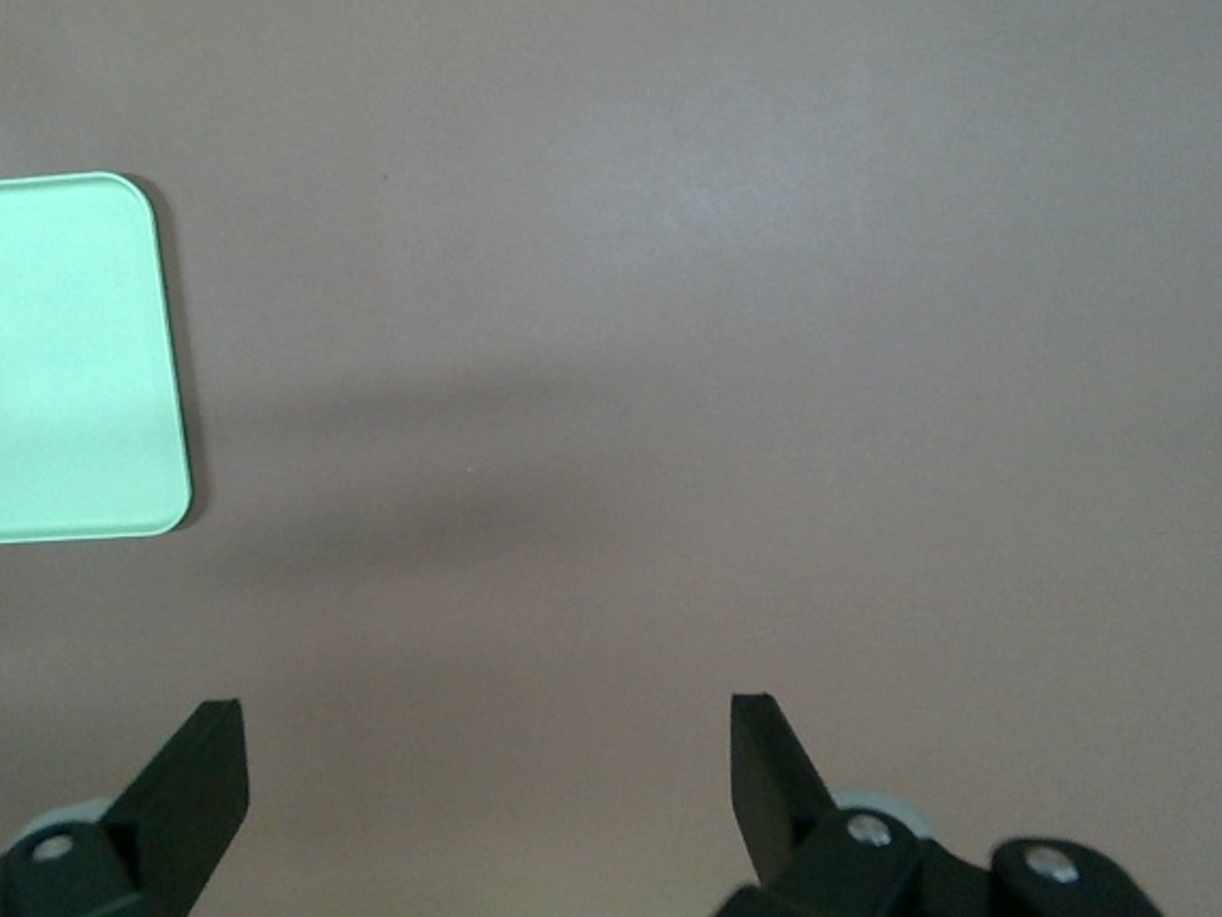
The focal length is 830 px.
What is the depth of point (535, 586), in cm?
61.8
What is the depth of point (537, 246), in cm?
57.8
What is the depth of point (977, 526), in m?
0.593
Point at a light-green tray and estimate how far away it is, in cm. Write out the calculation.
Location: (37, 274)
Endpoints: (4, 182), (23, 539)
Apparent span = √((23 - 4)² + (539 - 182)²) = 358 px
Actual span ≈ 26.6 cm
Distance = focal length · actual span / apparent span = 830 · 26.6 / 358 = 61.7 cm
